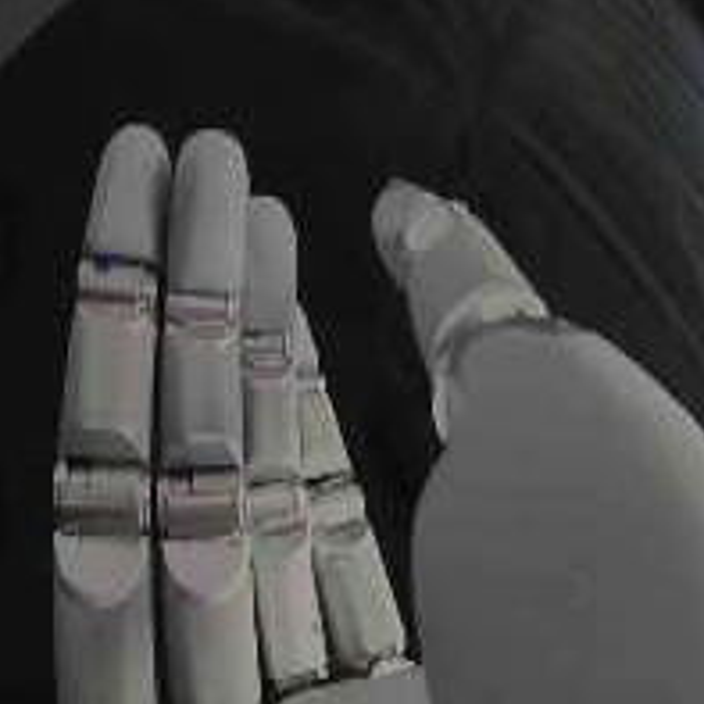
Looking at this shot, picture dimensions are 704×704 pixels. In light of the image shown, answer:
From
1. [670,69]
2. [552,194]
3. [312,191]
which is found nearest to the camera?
[312,191]

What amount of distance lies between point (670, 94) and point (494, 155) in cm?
100.2

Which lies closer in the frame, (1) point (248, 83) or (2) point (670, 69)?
(1) point (248, 83)

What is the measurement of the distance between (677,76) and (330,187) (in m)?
1.526

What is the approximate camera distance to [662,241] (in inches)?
38.30

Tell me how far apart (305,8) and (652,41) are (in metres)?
1.371

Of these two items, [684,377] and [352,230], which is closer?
[352,230]

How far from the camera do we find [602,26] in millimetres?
1197

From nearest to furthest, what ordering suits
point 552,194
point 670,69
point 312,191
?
point 312,191, point 552,194, point 670,69

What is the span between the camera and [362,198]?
0.638 m

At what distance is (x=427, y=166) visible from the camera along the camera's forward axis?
719 mm

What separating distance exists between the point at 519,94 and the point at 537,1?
1.216 feet

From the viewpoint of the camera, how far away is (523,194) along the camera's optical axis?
80.1 cm

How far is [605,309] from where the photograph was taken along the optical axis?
0.807 m

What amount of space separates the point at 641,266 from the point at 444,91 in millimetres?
513

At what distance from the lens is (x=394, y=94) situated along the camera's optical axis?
2.414 feet

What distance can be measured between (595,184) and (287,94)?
65.9cm

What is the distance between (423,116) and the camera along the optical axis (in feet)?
2.462

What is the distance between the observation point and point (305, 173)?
61.2 cm

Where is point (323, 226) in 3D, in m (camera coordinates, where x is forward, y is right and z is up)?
(0.601, -0.037, 0.126)

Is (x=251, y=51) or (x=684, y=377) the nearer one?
(x=251, y=51)

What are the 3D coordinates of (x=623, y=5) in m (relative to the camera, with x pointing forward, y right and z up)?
(1.341, 0.903, 0.985)

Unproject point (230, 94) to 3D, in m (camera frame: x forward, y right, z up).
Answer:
(0.594, -0.162, 0.269)
